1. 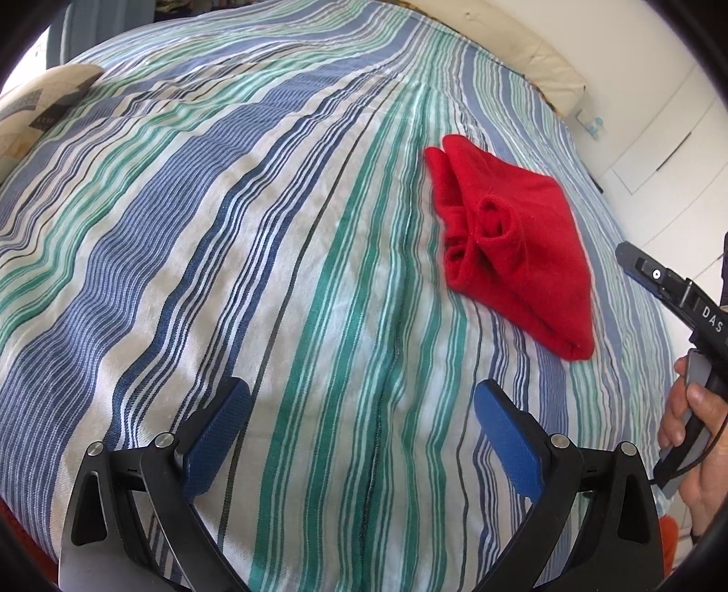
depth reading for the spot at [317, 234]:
6.4 in
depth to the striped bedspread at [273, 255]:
5.8 in
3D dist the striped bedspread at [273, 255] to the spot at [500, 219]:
5.9 in
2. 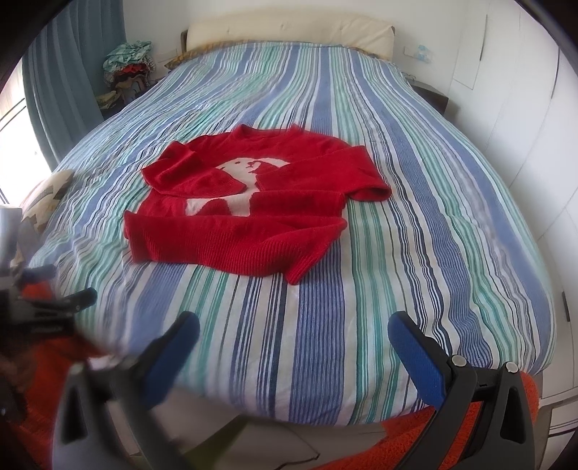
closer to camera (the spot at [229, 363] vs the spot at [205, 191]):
The spot at [229, 363]
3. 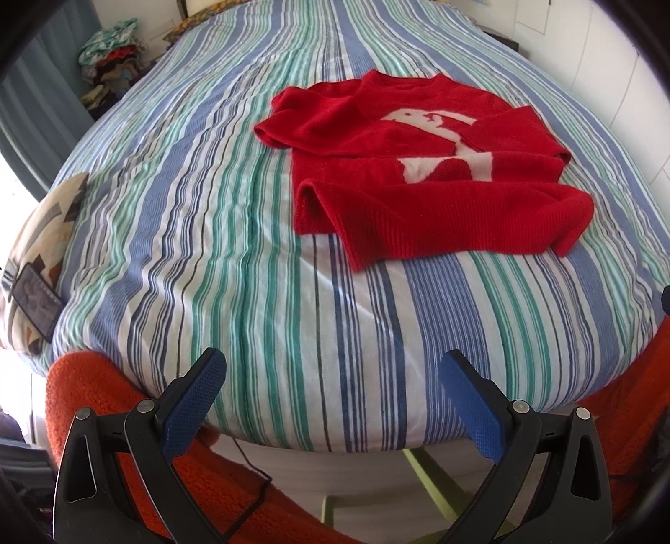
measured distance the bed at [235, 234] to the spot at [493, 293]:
9.6 in
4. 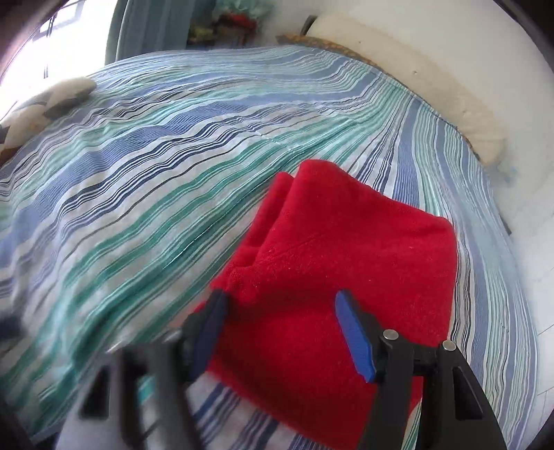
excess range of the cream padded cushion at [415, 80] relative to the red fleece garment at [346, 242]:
28.6 in
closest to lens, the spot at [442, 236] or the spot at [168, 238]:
The spot at [168, 238]
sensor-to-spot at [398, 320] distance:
4.3 in
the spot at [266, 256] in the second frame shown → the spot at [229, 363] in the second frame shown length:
5.0 in
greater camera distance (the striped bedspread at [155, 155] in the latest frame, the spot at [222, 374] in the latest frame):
The striped bedspread at [155, 155] in the latest frame
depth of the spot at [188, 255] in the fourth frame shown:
5.1 in
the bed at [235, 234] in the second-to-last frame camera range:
9.5 in
